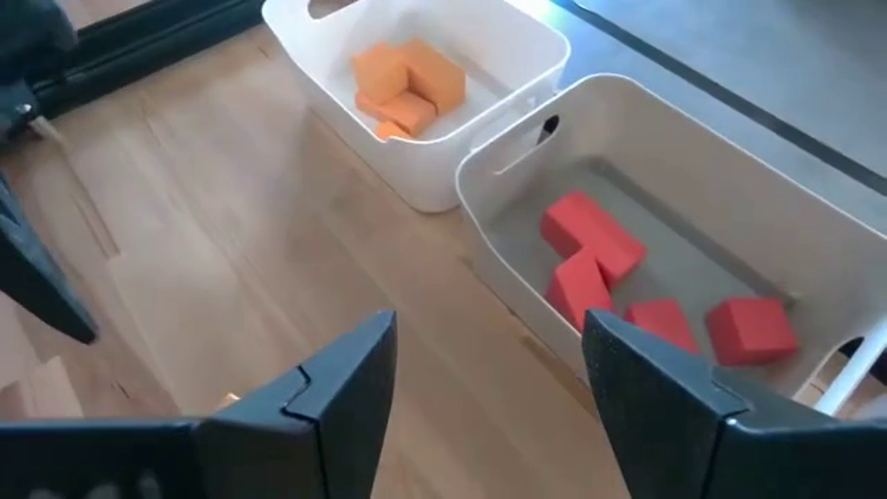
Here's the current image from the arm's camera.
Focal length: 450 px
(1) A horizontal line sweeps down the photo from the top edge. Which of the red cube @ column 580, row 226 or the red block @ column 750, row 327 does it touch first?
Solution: the red cube
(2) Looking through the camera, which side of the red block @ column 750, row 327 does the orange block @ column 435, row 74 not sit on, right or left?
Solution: right
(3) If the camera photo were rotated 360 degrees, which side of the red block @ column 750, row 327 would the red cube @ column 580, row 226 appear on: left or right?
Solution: left
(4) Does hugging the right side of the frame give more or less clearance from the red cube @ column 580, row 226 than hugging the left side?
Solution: less
